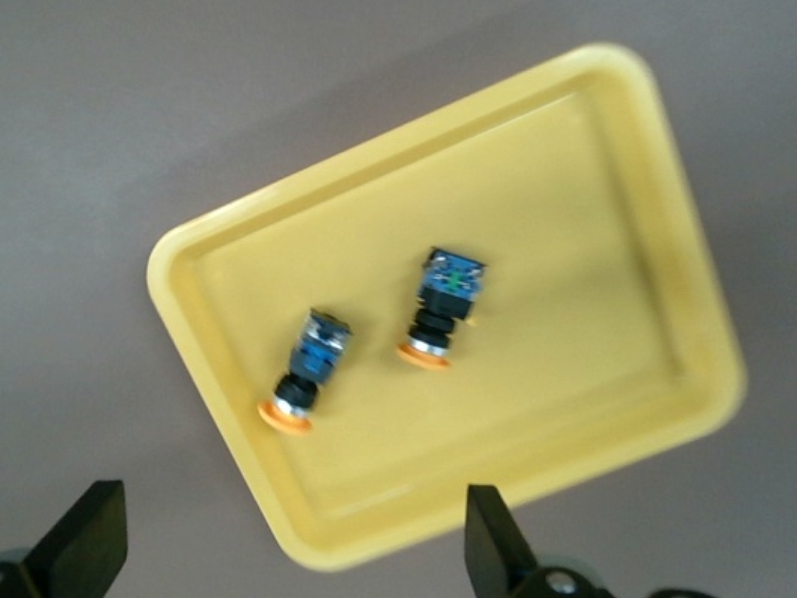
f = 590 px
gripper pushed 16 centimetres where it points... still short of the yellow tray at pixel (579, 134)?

yes

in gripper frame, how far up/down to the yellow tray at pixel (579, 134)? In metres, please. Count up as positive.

0.133

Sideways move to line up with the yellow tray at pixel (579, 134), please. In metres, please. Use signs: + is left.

-0.166

